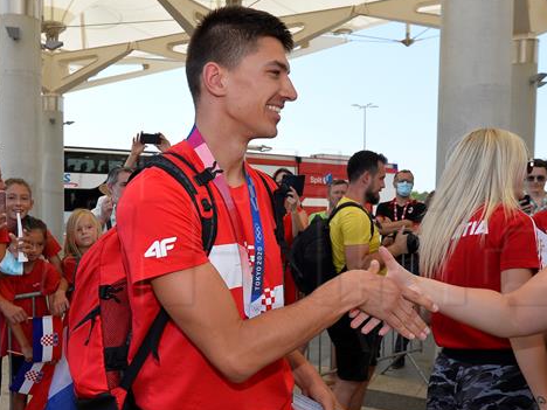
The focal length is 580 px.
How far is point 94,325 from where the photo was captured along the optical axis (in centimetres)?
192

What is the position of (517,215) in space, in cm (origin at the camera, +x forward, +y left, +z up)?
(254, -104, -5)

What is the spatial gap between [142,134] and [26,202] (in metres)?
1.24

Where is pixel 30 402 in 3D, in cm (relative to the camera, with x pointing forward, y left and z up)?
(337, 147, -120)

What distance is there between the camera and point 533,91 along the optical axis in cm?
1499

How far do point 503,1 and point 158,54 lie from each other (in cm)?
1846

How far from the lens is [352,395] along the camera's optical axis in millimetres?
4405

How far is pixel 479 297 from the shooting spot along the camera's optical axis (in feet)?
7.20

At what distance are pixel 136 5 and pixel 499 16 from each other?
691 inches

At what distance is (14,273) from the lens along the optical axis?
3.60 m

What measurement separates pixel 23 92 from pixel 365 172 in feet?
28.5

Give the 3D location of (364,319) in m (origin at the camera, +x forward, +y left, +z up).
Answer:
(1.97, -0.31, -0.39)

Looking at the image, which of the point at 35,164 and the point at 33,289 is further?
the point at 35,164

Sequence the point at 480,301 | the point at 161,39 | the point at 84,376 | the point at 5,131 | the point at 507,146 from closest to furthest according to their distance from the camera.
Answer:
the point at 84,376 < the point at 480,301 < the point at 507,146 < the point at 5,131 < the point at 161,39

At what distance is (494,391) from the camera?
2.42 metres

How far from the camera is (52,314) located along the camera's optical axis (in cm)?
414

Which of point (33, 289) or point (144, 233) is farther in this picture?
point (33, 289)

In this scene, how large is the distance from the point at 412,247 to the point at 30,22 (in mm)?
9787

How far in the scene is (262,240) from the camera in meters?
1.88

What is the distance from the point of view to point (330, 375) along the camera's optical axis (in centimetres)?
629

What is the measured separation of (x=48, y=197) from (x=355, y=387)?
707 inches

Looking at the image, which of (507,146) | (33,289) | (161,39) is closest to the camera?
(507,146)

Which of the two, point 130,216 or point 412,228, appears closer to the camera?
point 130,216
